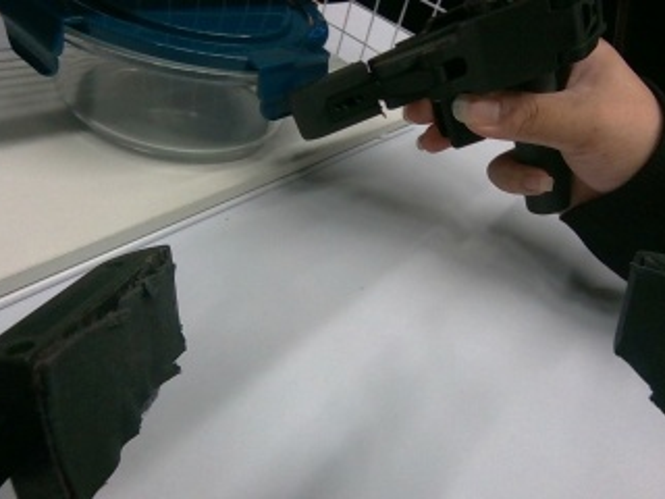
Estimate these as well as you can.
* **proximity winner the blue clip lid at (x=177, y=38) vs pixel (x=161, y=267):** pixel (x=161, y=267)
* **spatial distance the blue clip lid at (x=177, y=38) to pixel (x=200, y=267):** 4.0 inches
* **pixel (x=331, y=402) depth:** 7.3 inches
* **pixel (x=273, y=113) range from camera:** 8.6 inches
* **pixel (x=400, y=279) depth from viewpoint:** 9.7 inches
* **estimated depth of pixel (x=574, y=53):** 6.9 inches
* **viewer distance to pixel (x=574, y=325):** 10.2 inches
